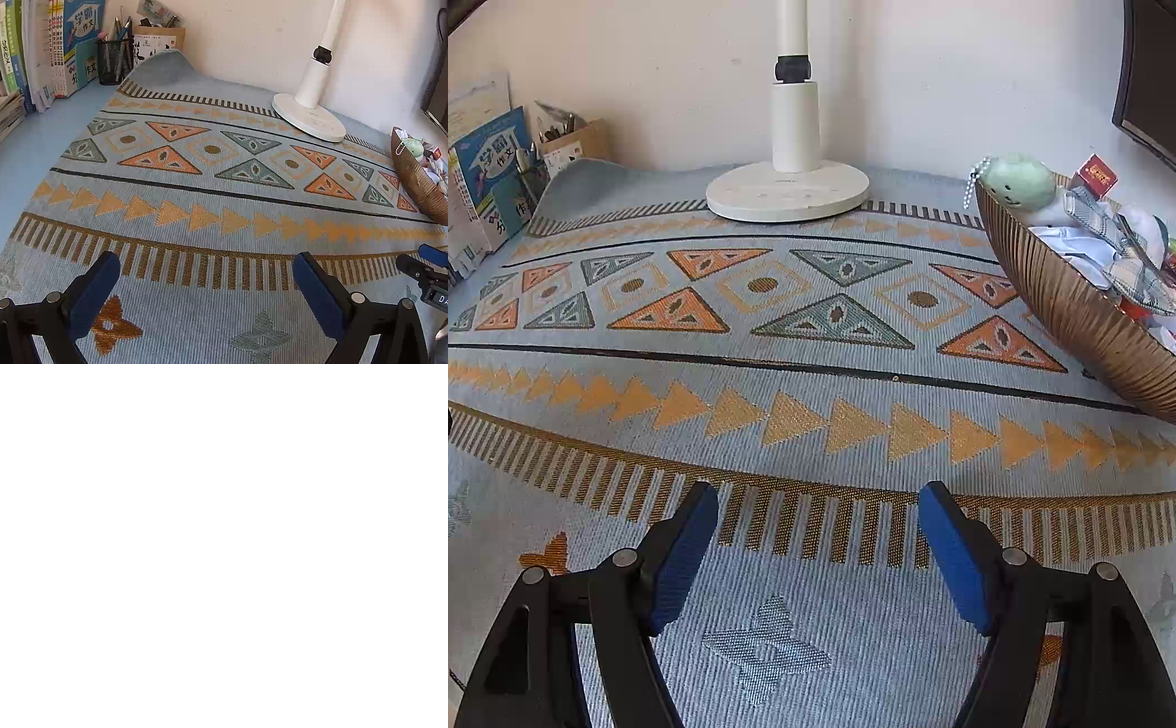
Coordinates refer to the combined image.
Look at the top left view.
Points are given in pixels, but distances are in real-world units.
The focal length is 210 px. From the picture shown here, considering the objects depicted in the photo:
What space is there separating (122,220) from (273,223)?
0.128m

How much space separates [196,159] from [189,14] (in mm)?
329

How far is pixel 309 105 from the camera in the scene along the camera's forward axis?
0.373 meters

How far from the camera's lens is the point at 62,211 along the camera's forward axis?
13.7 centimetres

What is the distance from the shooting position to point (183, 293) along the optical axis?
12.0 cm

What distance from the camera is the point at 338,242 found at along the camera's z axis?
6.99 inches

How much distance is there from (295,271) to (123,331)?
0.109m

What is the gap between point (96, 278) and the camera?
6.8 cm

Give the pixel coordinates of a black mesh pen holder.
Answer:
(115, 61)

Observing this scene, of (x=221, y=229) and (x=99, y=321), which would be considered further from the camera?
(x=221, y=229)

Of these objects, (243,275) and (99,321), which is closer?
(99,321)

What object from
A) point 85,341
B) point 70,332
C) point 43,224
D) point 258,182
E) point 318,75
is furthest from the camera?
point 318,75

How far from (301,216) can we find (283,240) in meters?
0.038

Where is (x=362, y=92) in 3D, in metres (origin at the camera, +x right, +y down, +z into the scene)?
(0.356, -0.229, 0.409)

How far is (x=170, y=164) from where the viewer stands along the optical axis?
0.205 m

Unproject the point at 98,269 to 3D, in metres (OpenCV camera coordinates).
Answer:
(-0.054, 0.038, 0.072)

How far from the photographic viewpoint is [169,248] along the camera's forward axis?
5.56 inches

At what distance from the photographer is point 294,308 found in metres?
0.126
